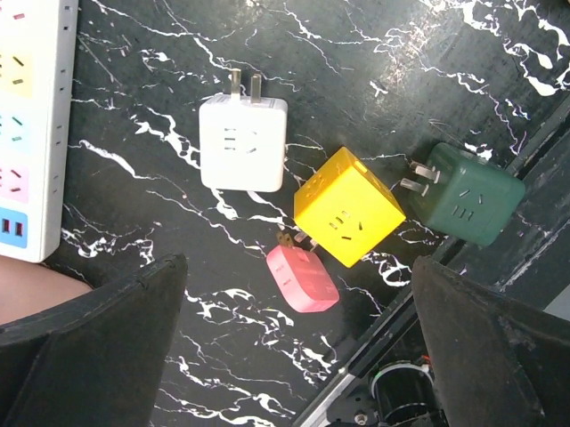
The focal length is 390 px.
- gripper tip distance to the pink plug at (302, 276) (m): 0.16
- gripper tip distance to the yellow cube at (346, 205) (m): 0.13
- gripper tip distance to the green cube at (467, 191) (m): 0.18
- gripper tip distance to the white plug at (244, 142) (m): 0.13
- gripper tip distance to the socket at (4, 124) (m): 0.26
